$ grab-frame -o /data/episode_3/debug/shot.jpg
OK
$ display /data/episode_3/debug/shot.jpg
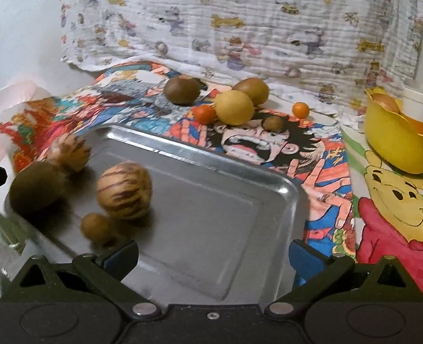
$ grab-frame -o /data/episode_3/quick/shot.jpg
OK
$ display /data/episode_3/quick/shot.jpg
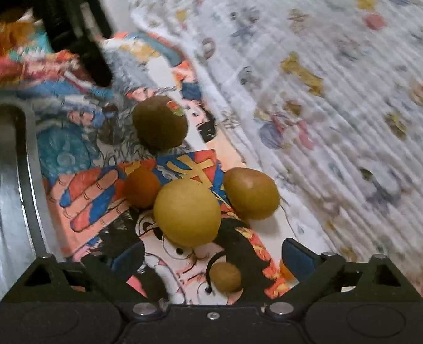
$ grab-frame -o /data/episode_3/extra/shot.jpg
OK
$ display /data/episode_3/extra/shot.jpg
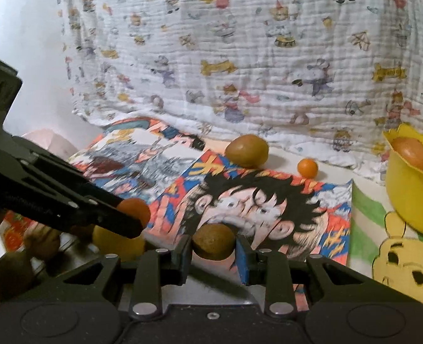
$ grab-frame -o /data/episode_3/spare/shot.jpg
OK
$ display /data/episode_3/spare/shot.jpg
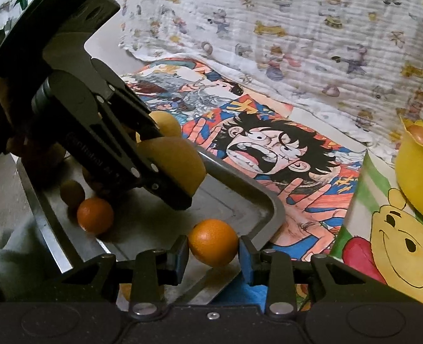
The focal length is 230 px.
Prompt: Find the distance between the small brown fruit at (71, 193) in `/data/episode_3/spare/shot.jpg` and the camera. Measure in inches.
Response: 7.6 inches

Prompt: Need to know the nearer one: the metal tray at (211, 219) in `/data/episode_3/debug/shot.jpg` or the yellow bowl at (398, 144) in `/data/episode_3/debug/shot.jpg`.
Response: The metal tray

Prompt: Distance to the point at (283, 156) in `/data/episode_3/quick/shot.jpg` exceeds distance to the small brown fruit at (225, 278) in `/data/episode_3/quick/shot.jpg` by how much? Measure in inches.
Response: 5.0 inches

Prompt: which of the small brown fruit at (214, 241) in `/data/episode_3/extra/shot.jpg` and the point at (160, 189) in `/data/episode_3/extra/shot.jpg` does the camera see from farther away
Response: The point at (160, 189) in `/data/episode_3/extra/shot.jpg`

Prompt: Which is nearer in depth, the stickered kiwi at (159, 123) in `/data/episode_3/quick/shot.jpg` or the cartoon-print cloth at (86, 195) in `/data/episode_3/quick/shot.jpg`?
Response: The cartoon-print cloth

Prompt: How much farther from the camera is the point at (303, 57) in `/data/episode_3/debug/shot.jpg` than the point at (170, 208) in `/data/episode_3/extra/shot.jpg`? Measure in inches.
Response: 4.1 inches

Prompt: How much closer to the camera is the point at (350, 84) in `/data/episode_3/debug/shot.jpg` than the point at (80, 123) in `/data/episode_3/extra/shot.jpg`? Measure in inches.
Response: 13.6 inches

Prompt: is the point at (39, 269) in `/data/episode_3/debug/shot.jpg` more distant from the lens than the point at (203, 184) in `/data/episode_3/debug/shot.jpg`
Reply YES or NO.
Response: NO

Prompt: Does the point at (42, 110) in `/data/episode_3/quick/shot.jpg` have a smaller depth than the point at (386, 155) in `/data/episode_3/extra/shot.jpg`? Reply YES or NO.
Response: YES

